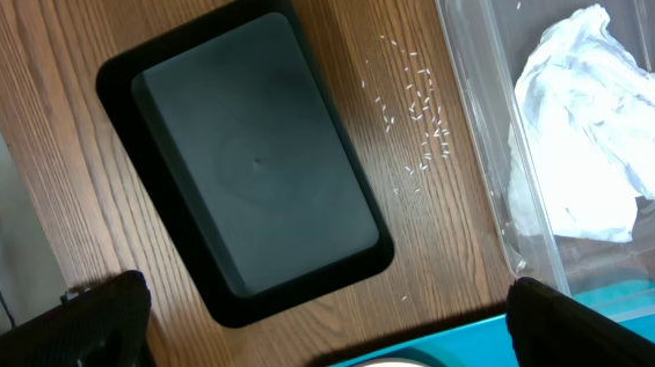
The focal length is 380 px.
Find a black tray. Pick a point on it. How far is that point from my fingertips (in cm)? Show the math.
Where the fingertips would meet: pixel (326, 293), depth: about 9.5 cm
Black tray: pixel (215, 96), depth: about 36.4 cm
Forward = object depth - fingertip depth = 36.4 - 9.5 = 26.9 cm
Right of the fingertips: about -11.1 cm
Down from the fingertips: about -9.5 cm
Distance = sqrt(forward^2 + right^2 + down^2) = sqrt(26.9^2 + (-11.1)^2 + (-9.5)^2) = 30.6 cm
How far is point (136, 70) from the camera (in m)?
0.356
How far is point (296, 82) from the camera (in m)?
0.360
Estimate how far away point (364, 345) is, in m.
0.403
